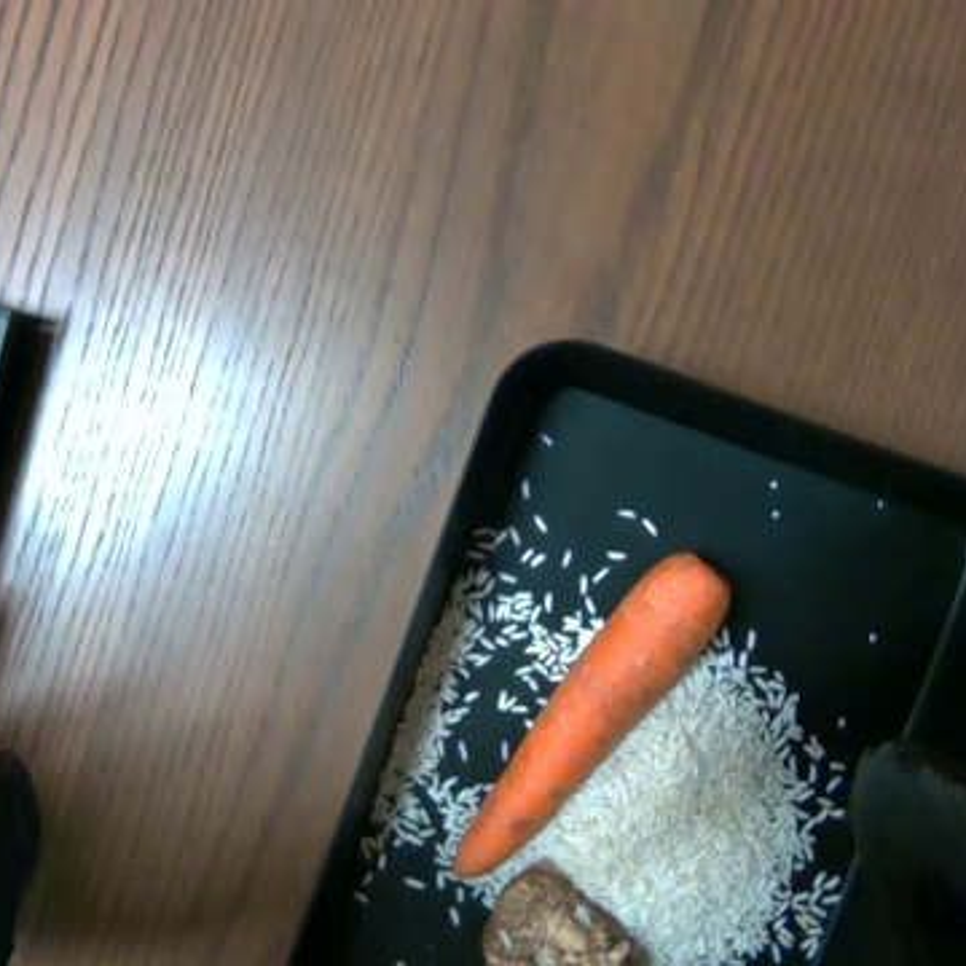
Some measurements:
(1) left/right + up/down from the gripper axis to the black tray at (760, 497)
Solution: right: 10.8 cm, down: 6.3 cm
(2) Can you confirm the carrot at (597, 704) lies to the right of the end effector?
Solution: yes
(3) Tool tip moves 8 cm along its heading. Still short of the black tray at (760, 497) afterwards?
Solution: yes
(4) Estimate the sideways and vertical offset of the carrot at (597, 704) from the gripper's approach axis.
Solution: right: 4.9 cm, down: 11.6 cm
